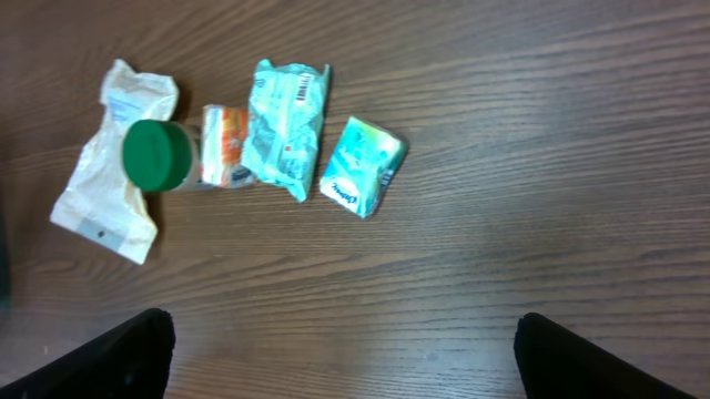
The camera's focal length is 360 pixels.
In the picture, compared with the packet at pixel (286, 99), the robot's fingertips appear lower.
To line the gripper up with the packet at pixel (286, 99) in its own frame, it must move 15 millimeters up.
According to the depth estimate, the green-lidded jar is 319 millimeters from the camera.
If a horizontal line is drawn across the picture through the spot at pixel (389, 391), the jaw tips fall above it.
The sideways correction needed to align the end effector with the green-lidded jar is 172 millimeters left.
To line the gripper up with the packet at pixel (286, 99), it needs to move 64 millimeters left.
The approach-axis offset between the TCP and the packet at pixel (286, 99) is 276 millimeters.
